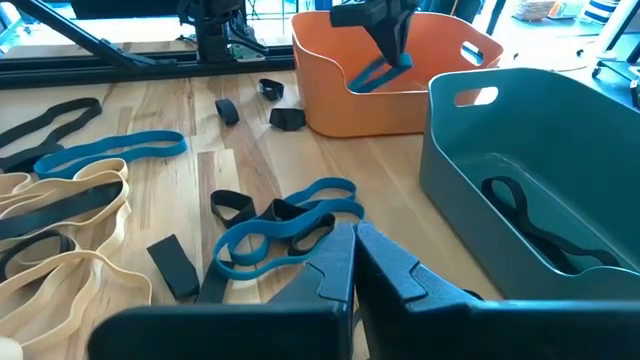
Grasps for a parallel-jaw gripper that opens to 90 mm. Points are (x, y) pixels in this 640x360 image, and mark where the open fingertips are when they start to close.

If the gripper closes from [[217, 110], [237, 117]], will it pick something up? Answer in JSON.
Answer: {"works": false, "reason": "too_narrow"}

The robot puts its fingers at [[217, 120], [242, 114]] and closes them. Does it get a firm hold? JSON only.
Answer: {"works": true}

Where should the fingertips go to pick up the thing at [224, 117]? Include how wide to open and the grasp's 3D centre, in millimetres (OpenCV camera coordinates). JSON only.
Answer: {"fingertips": [[213, 118], [242, 111]], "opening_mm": 43, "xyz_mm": [-141, -96, 468]}

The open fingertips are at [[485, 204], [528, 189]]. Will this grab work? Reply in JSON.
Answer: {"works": true}

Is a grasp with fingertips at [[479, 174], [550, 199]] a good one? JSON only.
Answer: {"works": false, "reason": "slips"}

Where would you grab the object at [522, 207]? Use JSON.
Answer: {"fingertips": [[467, 183], [539, 210]]}

